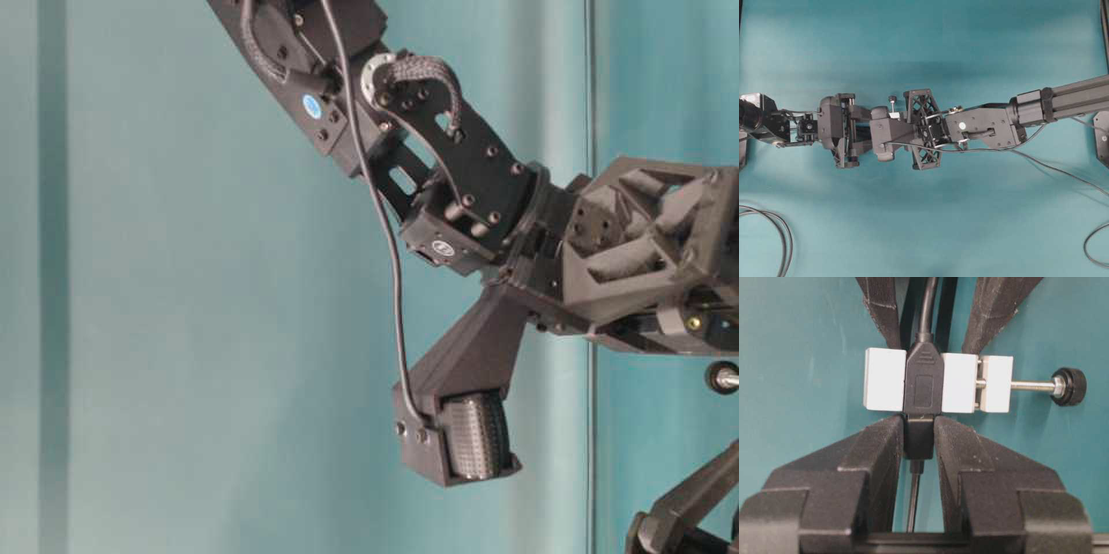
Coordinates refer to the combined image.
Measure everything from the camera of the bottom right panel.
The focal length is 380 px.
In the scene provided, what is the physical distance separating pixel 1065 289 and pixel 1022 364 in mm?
43

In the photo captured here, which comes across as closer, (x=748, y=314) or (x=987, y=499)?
(x=987, y=499)

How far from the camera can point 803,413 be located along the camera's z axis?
16.4cm

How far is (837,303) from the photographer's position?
0.162m

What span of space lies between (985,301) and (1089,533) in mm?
87

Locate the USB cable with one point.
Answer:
(918, 433)

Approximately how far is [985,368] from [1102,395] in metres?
0.082

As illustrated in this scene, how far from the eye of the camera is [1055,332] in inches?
7.46

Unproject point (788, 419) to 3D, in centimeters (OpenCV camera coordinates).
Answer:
(-5.8, -0.1, 16.3)

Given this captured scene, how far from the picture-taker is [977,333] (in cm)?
14.0

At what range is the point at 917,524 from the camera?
7.23 inches

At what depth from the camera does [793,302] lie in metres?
0.158

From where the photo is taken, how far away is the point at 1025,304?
184 mm

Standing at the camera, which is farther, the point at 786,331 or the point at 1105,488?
the point at 1105,488

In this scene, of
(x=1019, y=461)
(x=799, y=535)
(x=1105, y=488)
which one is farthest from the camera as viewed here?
(x=1105, y=488)

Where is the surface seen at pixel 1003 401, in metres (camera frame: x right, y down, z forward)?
(0.035, -0.008, 0.160)

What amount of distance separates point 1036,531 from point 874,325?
4.92 inches

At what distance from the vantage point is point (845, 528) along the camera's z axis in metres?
0.067
